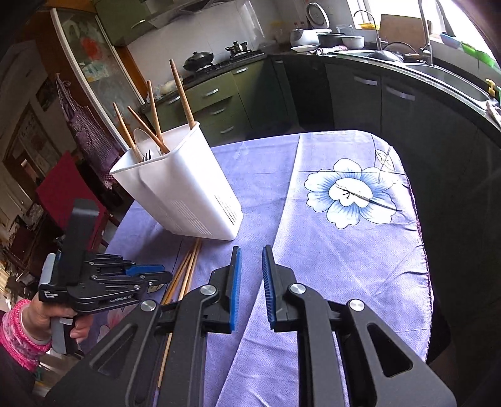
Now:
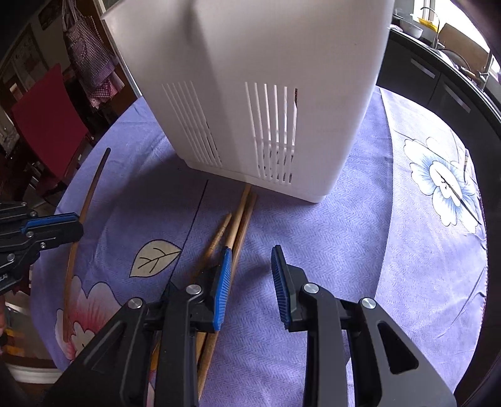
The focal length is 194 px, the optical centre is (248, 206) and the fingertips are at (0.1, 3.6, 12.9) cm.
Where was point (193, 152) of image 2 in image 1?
[170, 226]
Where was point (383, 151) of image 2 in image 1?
[281, 193]
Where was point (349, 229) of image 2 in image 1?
[250, 250]
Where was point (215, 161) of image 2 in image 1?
[180, 229]
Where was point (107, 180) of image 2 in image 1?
[131, 246]
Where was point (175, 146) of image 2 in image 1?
[161, 224]
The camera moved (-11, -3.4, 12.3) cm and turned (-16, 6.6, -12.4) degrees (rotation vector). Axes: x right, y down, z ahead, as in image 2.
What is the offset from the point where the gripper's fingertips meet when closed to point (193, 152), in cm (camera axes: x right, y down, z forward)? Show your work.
Same point in image 1: (170, 226)
Lens distortion: too large to triangulate
Depth ≈ 14.8 cm
Right of the camera ≈ -4.5 cm
Down from the camera ≈ -4.3 cm
From the fingertips = (right, down, depth) − fingertips = (-4.5, -4.3, 14.8) − (0.1, 3.6, 12.9) = (-4.6, -7.9, 1.9) cm
Between the fingers? no
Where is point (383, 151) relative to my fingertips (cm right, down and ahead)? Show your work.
Same point in image 1: (281, 193)
Lens distortion: too large to triangulate
Depth ≈ 16.1 cm
Right of the camera ≈ 14.2 cm
Down from the camera ≈ -5.8 cm
From the fingertips = (right, down, depth) − fingertips = (14.2, -5.8, 16.1) − (0.1, 3.6, 12.9) = (14.1, -9.4, 3.2) cm
Between the fingers? no
